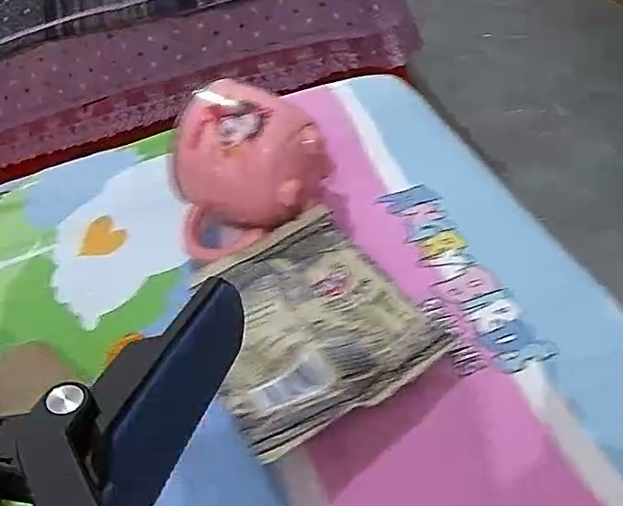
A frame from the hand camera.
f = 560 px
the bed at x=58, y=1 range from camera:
921 mm
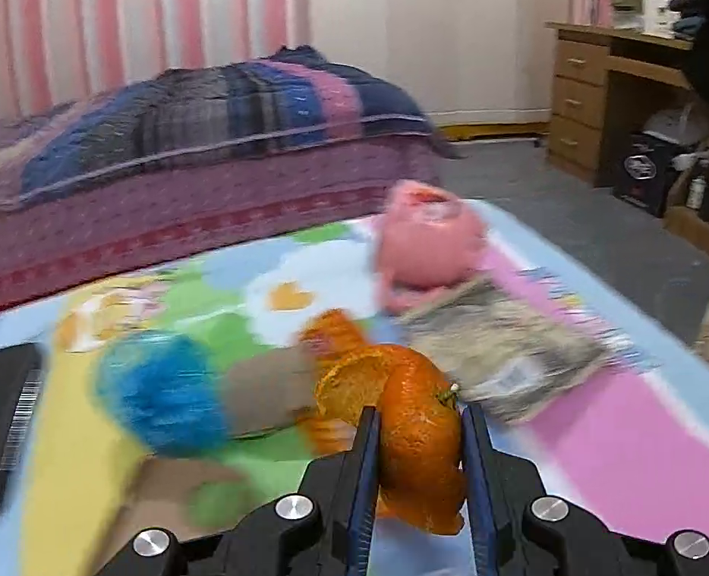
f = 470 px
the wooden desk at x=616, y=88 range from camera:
1645 mm
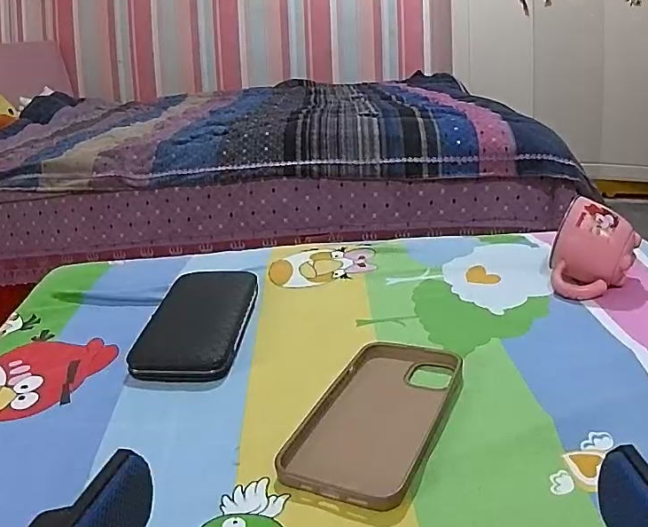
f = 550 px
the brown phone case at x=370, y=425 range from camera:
322 mm
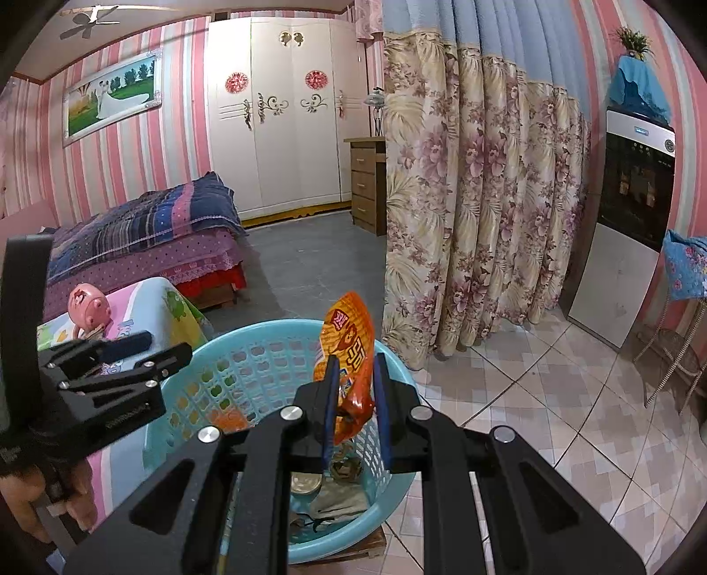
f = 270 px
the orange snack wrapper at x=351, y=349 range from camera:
123 mm
